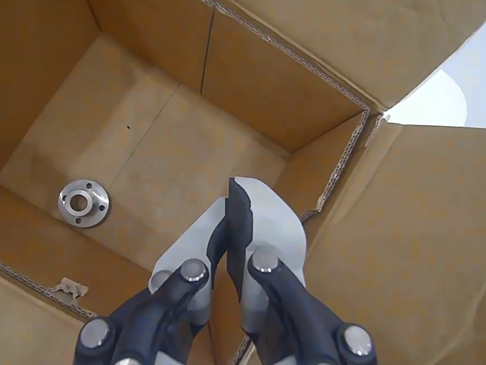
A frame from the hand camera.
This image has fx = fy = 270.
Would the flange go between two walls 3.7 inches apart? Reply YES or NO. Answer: YES.
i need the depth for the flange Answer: 12.2 inches.
